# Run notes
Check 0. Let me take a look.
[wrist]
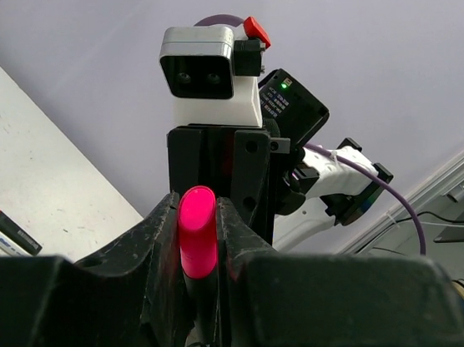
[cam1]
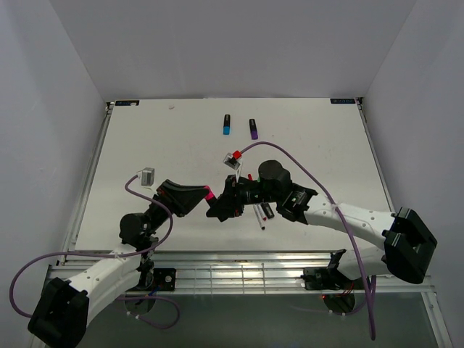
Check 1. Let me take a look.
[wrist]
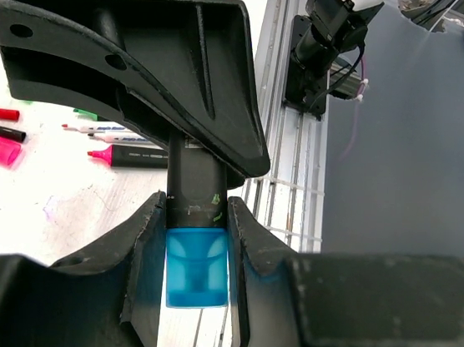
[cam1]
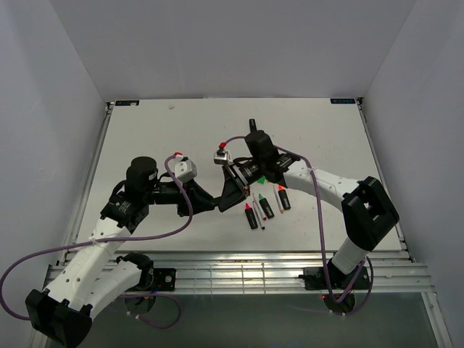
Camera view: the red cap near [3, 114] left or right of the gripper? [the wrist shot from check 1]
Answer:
Confirmed: left.
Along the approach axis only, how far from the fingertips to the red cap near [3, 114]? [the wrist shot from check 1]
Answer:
Around 19.6 centimeters to go.
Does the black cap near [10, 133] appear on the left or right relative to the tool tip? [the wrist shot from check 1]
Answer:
Left!
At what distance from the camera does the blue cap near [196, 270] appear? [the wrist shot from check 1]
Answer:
Looks like 13.1 centimeters.
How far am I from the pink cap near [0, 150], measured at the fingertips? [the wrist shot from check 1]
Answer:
About 30.1 centimeters from the pink cap near [0, 150].
